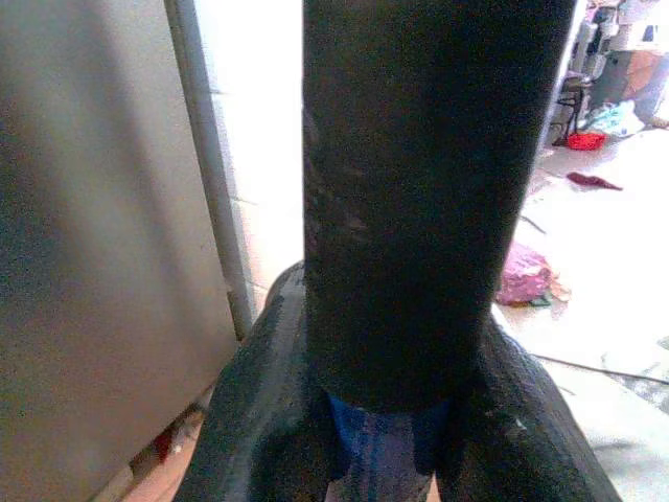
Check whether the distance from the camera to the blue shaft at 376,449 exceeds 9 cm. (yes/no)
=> No.
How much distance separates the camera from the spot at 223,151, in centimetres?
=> About 92.5 cm.
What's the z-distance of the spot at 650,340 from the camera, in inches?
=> About 47.4 in.
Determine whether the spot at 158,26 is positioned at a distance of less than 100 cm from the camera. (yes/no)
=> Yes.
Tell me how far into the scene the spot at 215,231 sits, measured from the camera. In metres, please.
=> About 0.980 m.
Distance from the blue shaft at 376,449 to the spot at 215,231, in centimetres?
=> About 96.0 cm.
